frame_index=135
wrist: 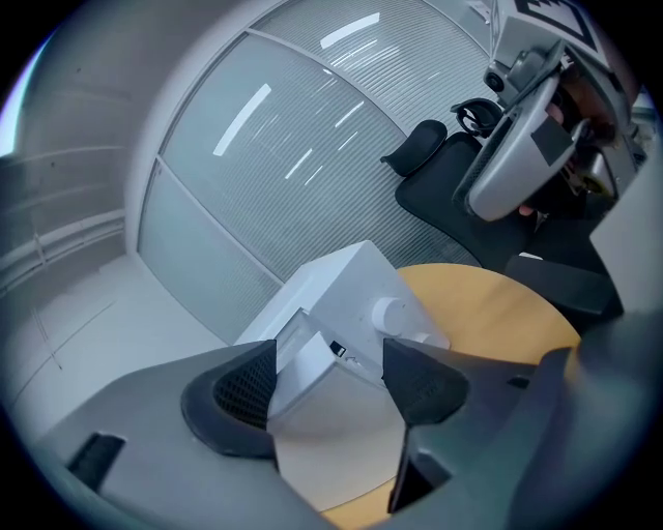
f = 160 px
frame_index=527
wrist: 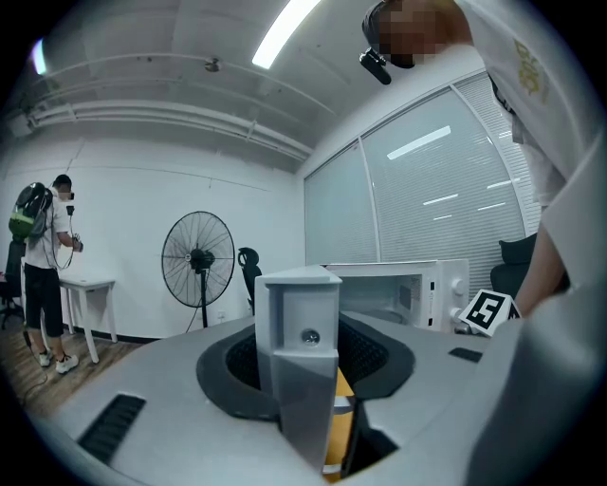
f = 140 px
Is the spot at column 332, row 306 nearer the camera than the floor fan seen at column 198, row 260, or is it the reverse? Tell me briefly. Going with the spot at column 332, row 306.
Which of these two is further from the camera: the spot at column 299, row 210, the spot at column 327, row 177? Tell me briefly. Farther: the spot at column 299, row 210
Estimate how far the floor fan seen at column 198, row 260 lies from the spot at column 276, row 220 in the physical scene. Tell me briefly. Straight line: 1.267 m.
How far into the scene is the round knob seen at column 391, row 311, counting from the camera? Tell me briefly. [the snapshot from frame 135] Roughly 0.139 m.
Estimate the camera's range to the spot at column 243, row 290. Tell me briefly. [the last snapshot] Estimated at 1.680 m.
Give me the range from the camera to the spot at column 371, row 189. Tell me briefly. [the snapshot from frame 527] The spot at column 371, row 189 sits about 1.242 m away.
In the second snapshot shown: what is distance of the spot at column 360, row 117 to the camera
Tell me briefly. That's 1.324 m.
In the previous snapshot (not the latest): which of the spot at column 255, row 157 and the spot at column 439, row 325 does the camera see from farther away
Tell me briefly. The spot at column 255, row 157.
